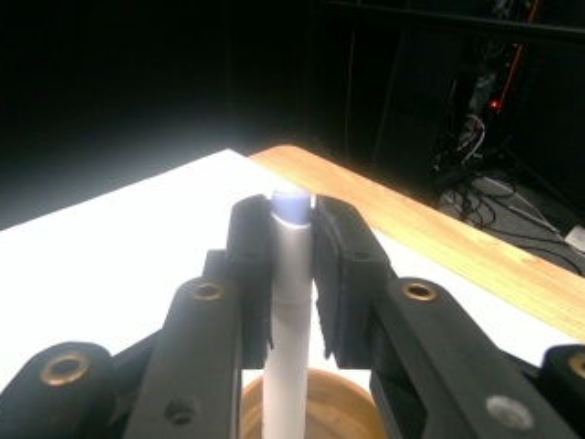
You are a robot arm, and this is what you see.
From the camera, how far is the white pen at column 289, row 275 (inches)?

3.9 in

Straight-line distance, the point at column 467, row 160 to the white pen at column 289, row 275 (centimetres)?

176.9 cm

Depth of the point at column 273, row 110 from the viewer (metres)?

1.299 m

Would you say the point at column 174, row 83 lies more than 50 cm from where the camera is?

yep

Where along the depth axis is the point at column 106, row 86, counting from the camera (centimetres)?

91.7 cm

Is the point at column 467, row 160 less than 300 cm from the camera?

yep

